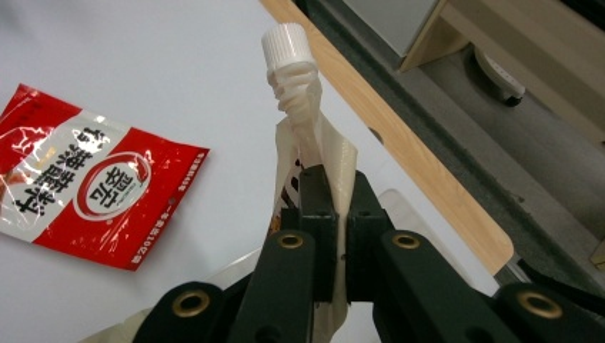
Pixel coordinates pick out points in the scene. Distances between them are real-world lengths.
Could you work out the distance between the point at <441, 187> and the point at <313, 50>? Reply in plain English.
They're about 12.7in apart.
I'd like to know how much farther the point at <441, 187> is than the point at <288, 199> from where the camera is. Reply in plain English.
That's about 13.0in.
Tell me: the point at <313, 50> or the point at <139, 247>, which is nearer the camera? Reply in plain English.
The point at <139, 247>, I think.
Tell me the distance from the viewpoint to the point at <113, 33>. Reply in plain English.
17.5in, roughly.
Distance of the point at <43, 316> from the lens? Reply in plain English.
I'd say 10.0in.
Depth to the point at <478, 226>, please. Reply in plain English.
17.1in from the camera.
